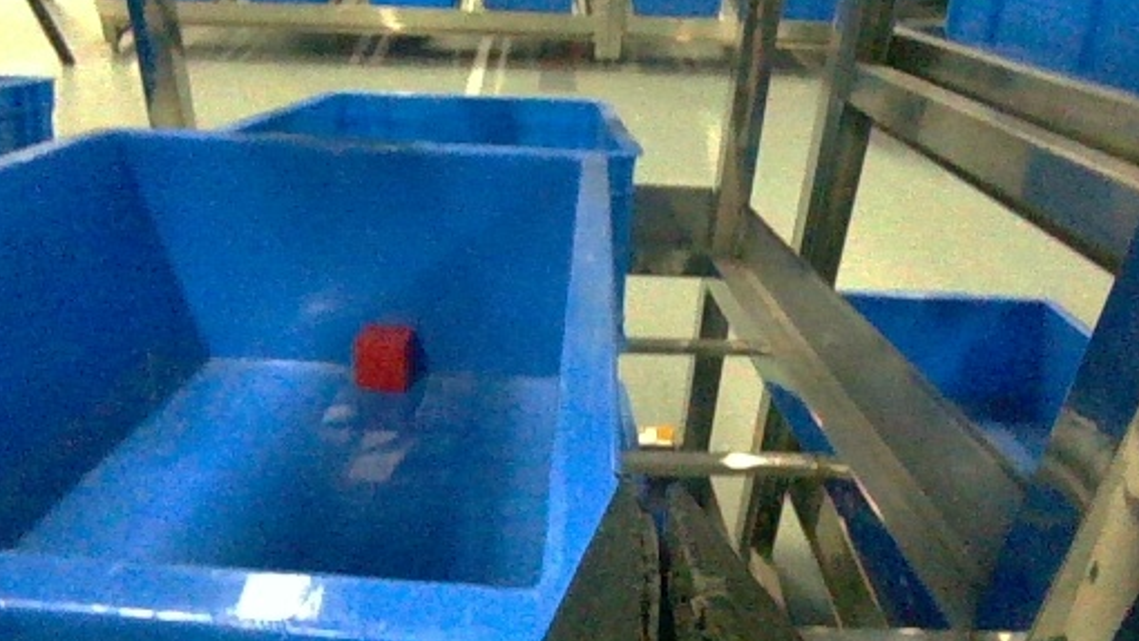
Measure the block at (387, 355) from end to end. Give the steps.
Actual span ≈ 4.9 cm
Edges: (387, 324), (387, 394)
Apparent span = 394 − 324 = 70 px
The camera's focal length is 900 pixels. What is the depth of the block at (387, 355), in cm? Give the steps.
Depth = focal length × actual span ÷ apparent span = 900 × 4.9 ÷ 70 = 63.0 cm
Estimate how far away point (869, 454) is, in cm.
62.1
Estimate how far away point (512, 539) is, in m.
0.488
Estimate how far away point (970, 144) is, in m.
0.682
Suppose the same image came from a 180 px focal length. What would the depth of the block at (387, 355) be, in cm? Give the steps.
Depth = focal length × actual span ÷ apparent span = 180 × 4.9 ÷ 70 = 12.6 cm
